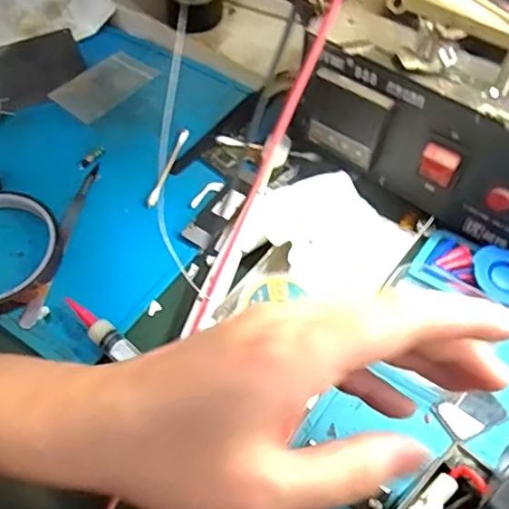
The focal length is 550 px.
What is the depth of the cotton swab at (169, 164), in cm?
37.4
